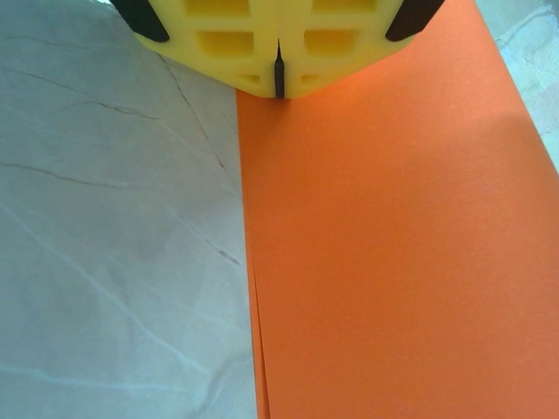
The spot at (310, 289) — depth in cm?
7.2
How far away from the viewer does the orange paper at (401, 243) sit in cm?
8.4
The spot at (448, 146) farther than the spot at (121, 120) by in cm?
3.5
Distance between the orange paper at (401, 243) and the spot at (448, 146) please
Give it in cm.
3.9
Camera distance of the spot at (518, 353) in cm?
8.3
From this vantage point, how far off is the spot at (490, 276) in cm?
9.0
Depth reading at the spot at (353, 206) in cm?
8.3
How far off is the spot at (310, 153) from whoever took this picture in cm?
8.5
